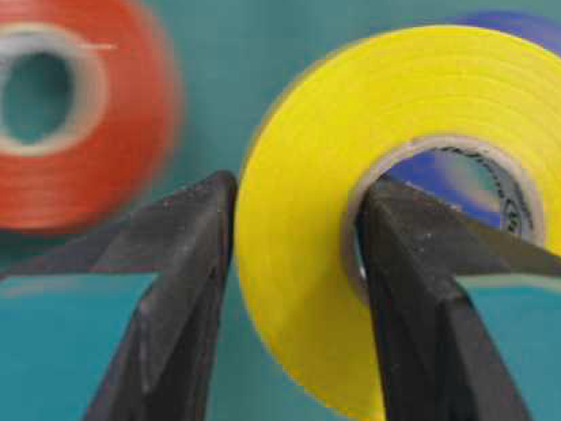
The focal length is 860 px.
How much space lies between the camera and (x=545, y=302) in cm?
8.9

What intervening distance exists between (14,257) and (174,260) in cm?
14.1

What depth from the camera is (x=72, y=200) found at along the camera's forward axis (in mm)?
221

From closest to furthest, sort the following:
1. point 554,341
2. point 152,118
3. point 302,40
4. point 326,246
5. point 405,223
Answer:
point 554,341, point 405,223, point 326,246, point 152,118, point 302,40

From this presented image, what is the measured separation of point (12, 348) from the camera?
8.5 cm

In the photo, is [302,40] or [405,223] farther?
[302,40]

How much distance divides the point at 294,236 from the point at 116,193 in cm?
9.1

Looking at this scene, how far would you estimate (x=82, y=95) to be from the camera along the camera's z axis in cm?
24.4

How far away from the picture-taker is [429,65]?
0.455 ft

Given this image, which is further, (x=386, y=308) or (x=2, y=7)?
(x=2, y=7)

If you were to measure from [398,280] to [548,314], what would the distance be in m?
0.030

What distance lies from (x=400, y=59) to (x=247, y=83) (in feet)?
0.371

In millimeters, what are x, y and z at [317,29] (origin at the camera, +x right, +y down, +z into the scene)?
(11, -53, 251)

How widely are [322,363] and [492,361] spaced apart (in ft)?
0.221

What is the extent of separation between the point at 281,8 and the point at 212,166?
0.051 metres

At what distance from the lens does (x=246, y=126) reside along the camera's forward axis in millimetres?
245

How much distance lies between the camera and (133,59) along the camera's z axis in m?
0.227

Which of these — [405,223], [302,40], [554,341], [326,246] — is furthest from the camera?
[302,40]

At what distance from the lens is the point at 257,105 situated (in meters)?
0.247

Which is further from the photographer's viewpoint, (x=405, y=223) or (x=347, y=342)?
(x=347, y=342)

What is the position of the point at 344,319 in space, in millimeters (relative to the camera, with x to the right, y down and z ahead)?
(11, 18, 145)

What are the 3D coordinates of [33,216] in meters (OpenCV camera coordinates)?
(-0.063, 0.002, 0.220)

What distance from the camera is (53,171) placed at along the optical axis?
0.728ft
